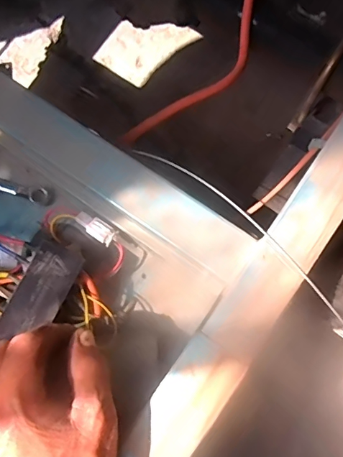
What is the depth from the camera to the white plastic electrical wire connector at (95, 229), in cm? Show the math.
Opposite edges: (77, 214), (114, 239)
True span across the line of sight ≈ 3.6 cm
Span in the image = sqrt((114 - 77)^2 + (239 - 214)^2) = 45 px
Focal length ≈ 450 px
Distance from the camera = focal length * true span / span in the image = 450 * 3.6 / 45 = 36.0 cm
